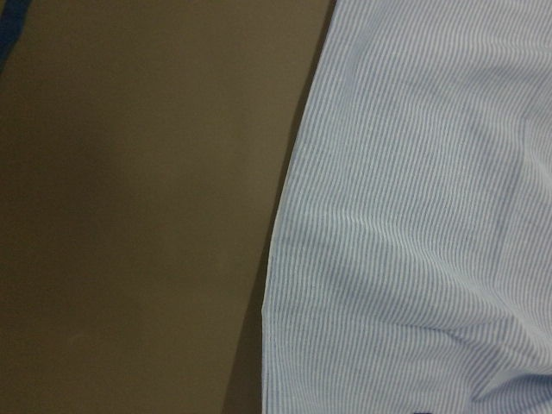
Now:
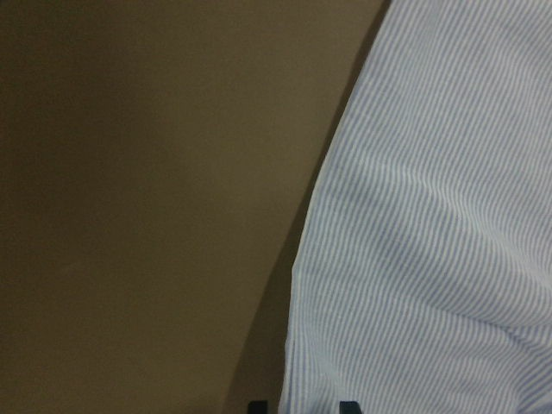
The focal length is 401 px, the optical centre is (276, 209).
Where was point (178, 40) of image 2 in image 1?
[140, 135]
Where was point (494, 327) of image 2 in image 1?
[438, 331]
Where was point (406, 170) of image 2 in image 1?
[345, 213]
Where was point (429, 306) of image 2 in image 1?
[382, 322]
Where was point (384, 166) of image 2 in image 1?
[326, 213]
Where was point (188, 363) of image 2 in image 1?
[185, 402]
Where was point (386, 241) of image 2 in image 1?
[337, 275]
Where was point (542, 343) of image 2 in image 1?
[478, 339]
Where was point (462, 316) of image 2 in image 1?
[410, 326]
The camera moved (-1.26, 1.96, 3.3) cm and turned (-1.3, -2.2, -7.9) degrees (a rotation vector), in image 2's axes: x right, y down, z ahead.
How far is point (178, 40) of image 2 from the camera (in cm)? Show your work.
Match in image 1: (140, 135)
Lens distortion: small
With the camera's turn undone = (140, 135) rotated by (1.3, 2.2, 7.9) degrees = (168, 110)
Disparity in y = 110 - 40 = 70 px
Pixels from centre = 110 - 209 = -99 px
Depth = (focal length * move down - pixels from centre * move ahead) / disparity = (401 * 1.96 - (-99) * 3.3) / 70 = (785.96 - (-326.7)) / 70 = 1112.66 / 70 = 15.9 cm
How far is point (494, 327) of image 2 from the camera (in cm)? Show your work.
Match in image 1: (438, 331)
Lens distortion: small
With the camera's turn undone = (438, 331) rotated by (1.3, 2.2, 7.9) degrees = (437, 345)
Disparity in x = 437 - 494 = -57 px
Pixels from centre = 437 - 276 = 161 px
Depth = (focal length * move right - pixels from centre * move ahead) / disparity = (401 * (-1.26) - 161 * 3.3) / (-57) = (-505.26 - 531.3) / (-57) = -1036.56 / (-57) = 18.2 cm
